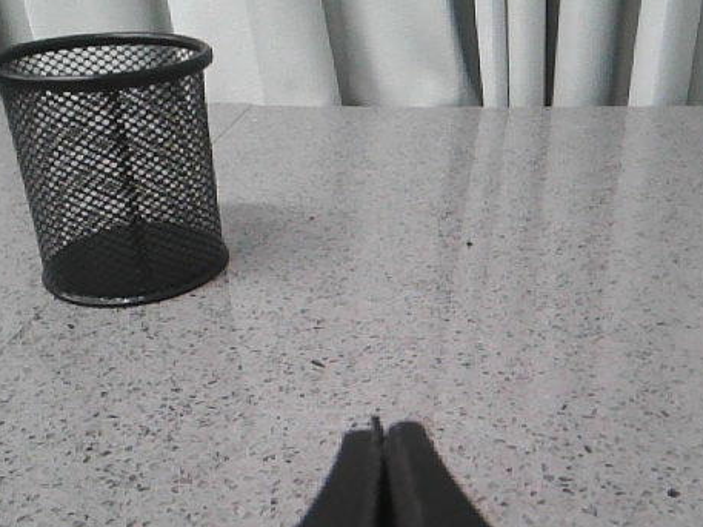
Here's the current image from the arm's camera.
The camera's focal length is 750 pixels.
Q: Report the depth value at the point at (x=28, y=69).
A) 0.16 metres
B) 0.33 metres
A: B
Q: Quick one: depth of the bucket at (x=116, y=166)?
A) 0.15 metres
B) 0.64 metres
C) 1.34 metres
D) 0.30 metres
A: D
Q: Let me check the distance from the point at (x=69, y=354) to the bucket at (x=116, y=166).
A) 0.12 metres
B) 0.08 metres
A: B
Q: Compute the depth of the point at (x=183, y=480) in camera coordinates.
A) 0.11 metres
B) 0.23 metres
A: B
Q: I want to know how far the point at (x=677, y=72) is from the camera.
A) 1.20 metres
B) 0.59 metres
C) 0.29 metres
A: B
Q: What's the camera's distance to the point at (x=531, y=392)?
A) 0.26 metres
B) 0.16 metres
C) 0.42 metres
A: A
Q: Can you estimate how far the point at (x=531, y=392) is from the point at (x=183, y=480)?
A) 0.97 metres
B) 0.48 metres
C) 0.24 metres
D) 0.12 metres
A: D
